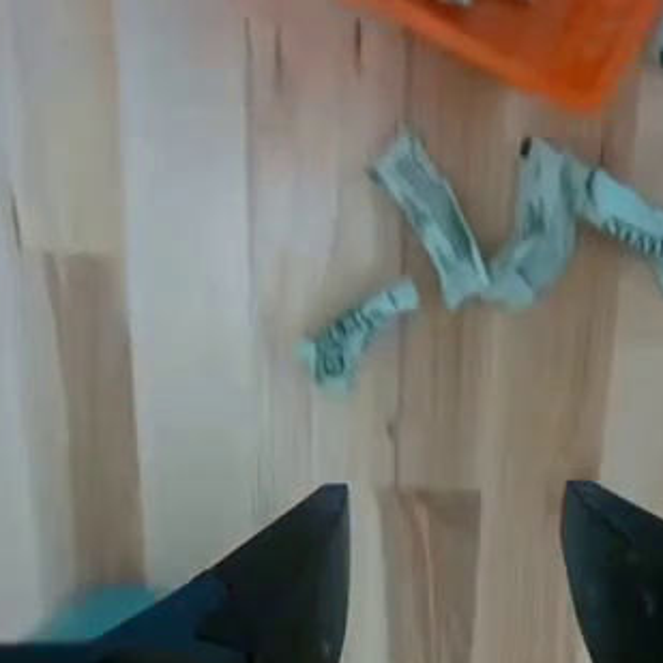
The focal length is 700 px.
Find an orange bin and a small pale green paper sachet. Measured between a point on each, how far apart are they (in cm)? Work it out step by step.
Orange bin: at (558, 46), depth ≈ 21.9 cm
Small pale green paper sachet: at (406, 174), depth ≈ 23.0 cm
Difference in the image plane ≈ 6.1 cm
Depth difference = 23.0 - 21.9 = 1.1 cm
Total distance = √(difference in the image plane² + depth difference²) = √(6.1² + 1.1²) = 6.2 cm
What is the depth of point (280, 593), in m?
0.068
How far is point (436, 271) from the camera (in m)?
0.246
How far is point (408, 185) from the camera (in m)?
0.229
